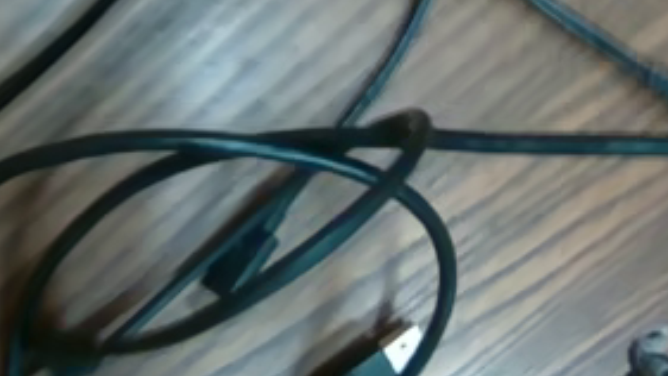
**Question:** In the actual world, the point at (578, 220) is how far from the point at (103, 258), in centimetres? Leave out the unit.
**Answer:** 14.8

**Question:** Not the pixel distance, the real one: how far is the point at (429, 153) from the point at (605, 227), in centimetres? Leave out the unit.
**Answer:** 6.5

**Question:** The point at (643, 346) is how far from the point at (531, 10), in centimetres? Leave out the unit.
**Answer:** 11.5

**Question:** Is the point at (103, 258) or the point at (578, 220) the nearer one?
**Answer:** point at (103, 258)

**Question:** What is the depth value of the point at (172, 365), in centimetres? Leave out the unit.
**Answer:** 22.3

